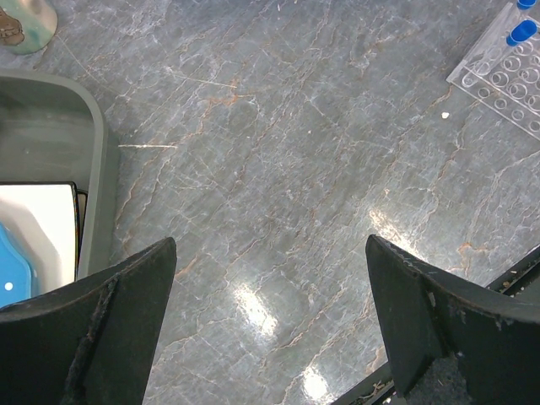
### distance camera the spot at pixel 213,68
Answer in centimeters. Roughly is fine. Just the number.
36

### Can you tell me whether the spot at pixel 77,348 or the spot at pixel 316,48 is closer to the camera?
spot at pixel 77,348

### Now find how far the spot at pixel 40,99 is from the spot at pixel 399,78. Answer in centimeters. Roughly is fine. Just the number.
37

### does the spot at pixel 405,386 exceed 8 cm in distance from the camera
Yes.

